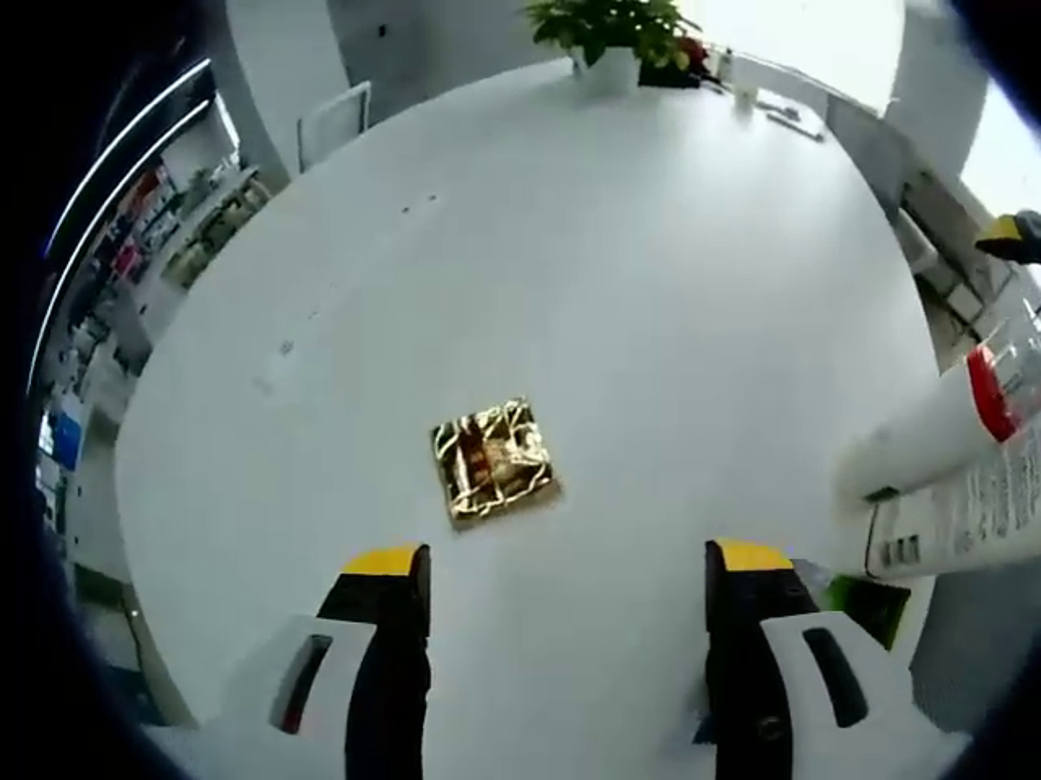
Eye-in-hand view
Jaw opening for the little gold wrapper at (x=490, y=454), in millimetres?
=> Probably around 60 millimetres.
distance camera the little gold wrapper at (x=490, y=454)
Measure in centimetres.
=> Its depth is about 18.8 centimetres.
